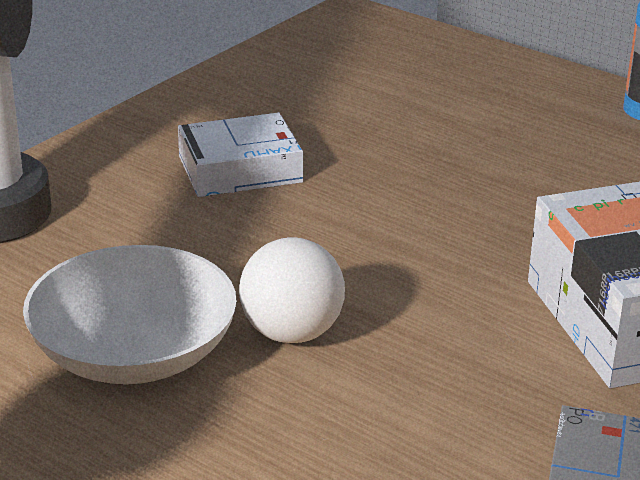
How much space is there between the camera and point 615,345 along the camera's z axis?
2.779 ft

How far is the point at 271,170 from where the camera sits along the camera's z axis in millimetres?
1059

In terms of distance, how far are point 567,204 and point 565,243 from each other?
35 millimetres

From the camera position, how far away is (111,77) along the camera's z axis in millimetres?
3030

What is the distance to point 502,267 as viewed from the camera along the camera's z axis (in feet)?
3.21

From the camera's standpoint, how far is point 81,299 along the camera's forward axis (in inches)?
35.92

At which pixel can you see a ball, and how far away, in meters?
(292, 290), 0.858 meters

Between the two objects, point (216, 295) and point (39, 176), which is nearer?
point (216, 295)

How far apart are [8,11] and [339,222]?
27.7 centimetres

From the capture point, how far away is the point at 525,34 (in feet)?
5.00

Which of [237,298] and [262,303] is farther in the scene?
[237,298]

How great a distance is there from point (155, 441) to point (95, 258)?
15.5 centimetres

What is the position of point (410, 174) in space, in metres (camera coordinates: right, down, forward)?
(0.070, -0.050, 1.087)

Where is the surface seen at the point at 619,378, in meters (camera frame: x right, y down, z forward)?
(0.183, 0.085, 0.862)

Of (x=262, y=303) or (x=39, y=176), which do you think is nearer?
(x=262, y=303)

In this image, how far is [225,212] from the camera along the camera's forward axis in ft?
3.40

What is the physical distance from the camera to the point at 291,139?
107.2 cm

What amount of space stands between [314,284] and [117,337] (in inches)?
5.30
